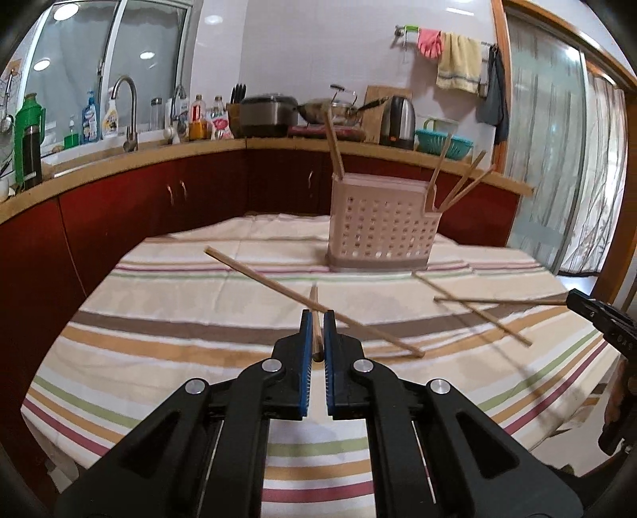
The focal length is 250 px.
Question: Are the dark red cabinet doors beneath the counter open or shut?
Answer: They are shut.

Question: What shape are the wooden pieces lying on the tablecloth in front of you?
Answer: They are long, thin and straight, like sticks.

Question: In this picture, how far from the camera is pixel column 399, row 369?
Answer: 227mm

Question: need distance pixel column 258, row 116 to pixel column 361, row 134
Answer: 486mm

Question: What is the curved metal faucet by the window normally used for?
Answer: It is used to supply running water at the sink.

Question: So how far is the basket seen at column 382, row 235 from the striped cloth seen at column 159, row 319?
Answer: 337mm

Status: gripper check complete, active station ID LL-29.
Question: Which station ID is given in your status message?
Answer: LL-29

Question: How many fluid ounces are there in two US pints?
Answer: 32 fluid ounces

